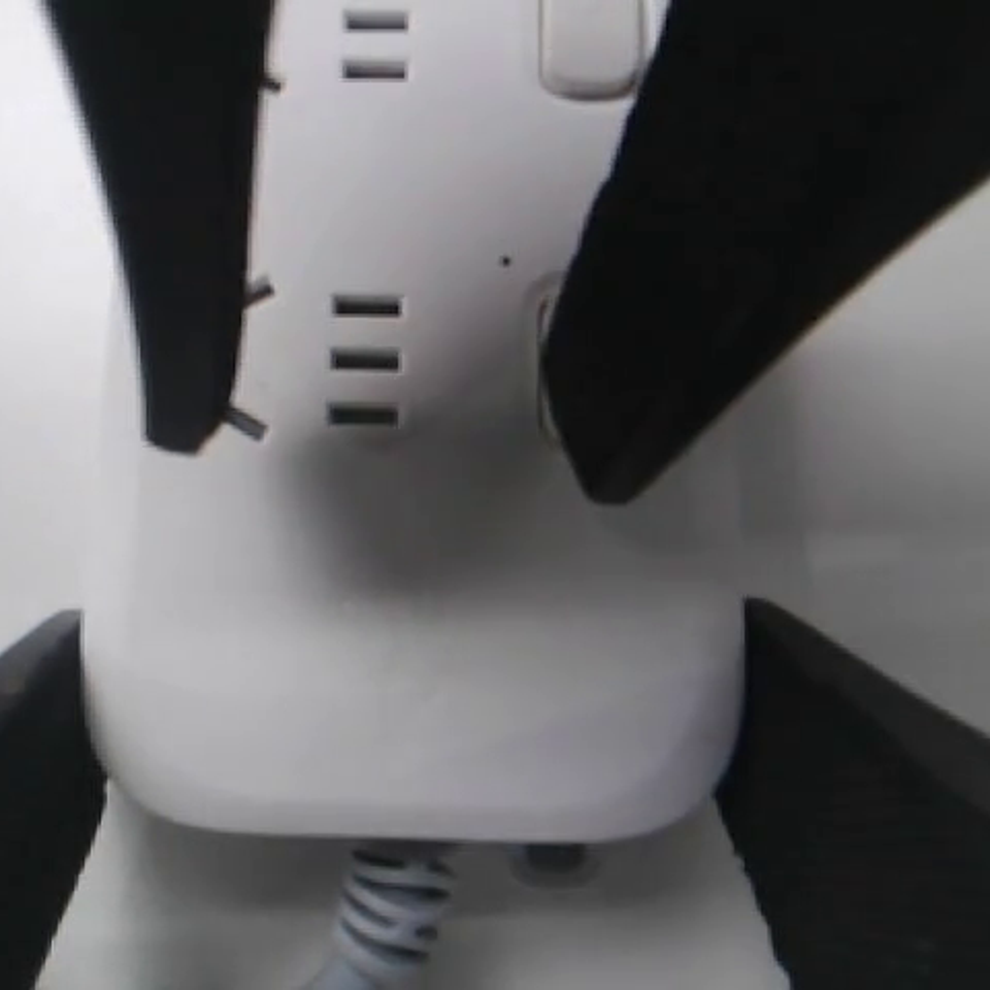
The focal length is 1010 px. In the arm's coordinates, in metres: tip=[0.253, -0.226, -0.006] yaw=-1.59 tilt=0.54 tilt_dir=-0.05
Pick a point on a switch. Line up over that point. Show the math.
Switch: pixel (595, 40)
Going straight down, the gripper lands at: (414, 719)
Error right in the picture ≈ 0.021 m
Error up in the picture ≈ 0.077 m
Picture right, in the arm's axes = (cos(yaw), sin(yaw)) = (cos(-1.59), sin(-1.59)) = (-0.019, -1.000)
Picture up, in the arm's axes = (-sin(yaw), cos(yaw)) = (1.000, -0.019)
Move = error right × picture right + error up × picture up = 0.021 × (-0.019, -1.000) + 0.077 × (1.000, -0.019) = (0.077, -0.022) m
Target = tip + move = (0.253, -0.226) + (0.077, -0.022) = (0.330, -0.248) m
Distance to move = √(0.077² + (-0.022)²) = 0.080 m
Lined up before the move (within 0.02 m)? 0.080 ≥ 0.02, so no
